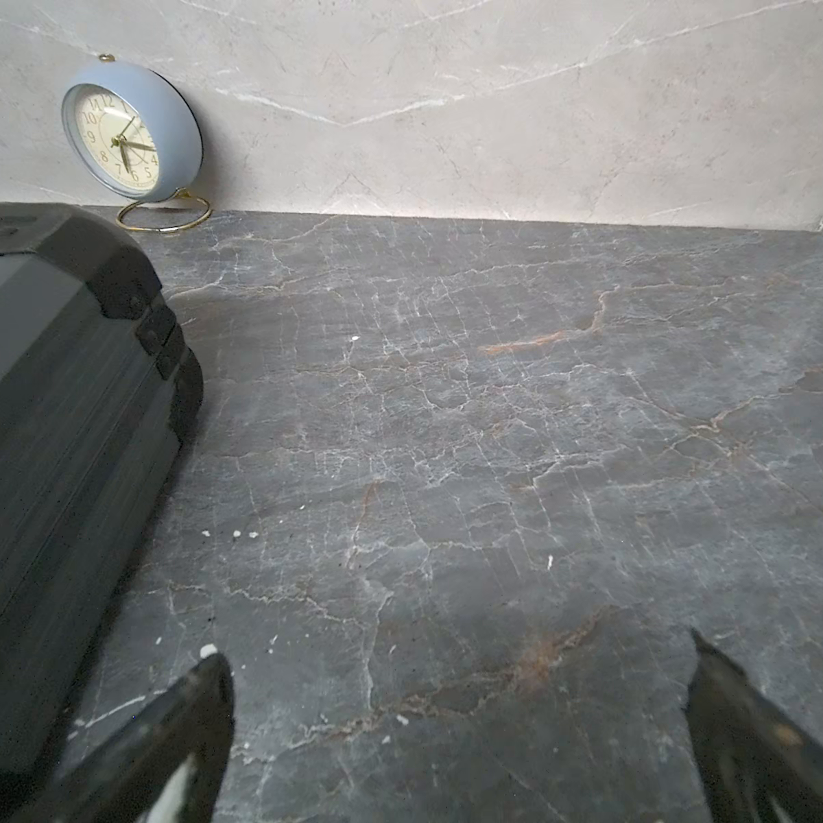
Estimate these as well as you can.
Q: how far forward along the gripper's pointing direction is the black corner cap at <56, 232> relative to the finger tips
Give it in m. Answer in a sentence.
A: Counting only the direction the gripper points, the black corner cap at <56, 232> is ahead of the jaw tips by 0.112 m.
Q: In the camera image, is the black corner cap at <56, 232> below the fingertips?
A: No.
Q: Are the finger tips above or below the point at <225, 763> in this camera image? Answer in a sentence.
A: In the camera image, the finger tips are above the point at <225, 763>.
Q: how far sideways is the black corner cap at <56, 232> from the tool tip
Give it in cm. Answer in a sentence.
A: I need to move sideways to line up with the black corner cap at <56, 232>, and the move is 15.1 cm left.
